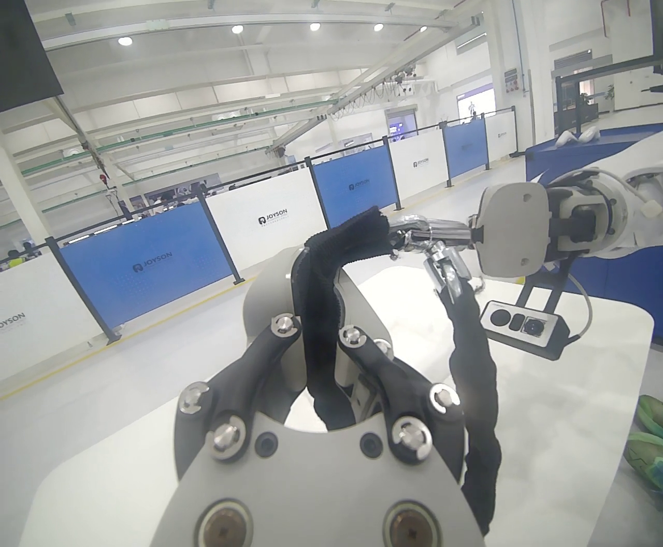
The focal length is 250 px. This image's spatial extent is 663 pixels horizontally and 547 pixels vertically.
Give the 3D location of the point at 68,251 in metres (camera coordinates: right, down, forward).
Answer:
(-2.529, -0.221, 2.319)

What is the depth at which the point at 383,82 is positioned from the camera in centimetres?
618.2

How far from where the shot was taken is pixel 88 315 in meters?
2.507

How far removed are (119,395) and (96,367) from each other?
0.810m

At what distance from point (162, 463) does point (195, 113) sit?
23.284ft

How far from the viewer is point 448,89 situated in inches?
247.98

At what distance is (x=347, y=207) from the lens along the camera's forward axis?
3.724m

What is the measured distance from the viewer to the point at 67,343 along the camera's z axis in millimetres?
2459

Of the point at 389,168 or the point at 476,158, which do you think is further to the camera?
the point at 476,158

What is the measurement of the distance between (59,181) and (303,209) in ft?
18.045

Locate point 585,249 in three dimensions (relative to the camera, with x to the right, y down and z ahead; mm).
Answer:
(186, -17, 162)

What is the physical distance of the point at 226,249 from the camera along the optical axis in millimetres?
3063

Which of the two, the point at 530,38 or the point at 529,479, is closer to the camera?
the point at 529,479

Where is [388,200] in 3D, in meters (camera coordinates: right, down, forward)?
(1.091, -1.197, 4.028)

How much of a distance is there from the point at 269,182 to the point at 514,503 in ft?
10.894

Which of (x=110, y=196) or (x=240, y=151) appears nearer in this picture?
(x=110, y=196)

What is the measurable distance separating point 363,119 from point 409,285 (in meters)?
7.418

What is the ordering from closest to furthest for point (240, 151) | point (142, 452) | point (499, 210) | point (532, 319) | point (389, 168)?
1. point (499, 210)
2. point (532, 319)
3. point (142, 452)
4. point (389, 168)
5. point (240, 151)

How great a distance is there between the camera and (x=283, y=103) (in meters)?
6.433

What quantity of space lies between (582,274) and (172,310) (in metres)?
3.568

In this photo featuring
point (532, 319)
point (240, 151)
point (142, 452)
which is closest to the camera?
point (532, 319)

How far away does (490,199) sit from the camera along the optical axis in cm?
15.0

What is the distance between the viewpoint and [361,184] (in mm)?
3708
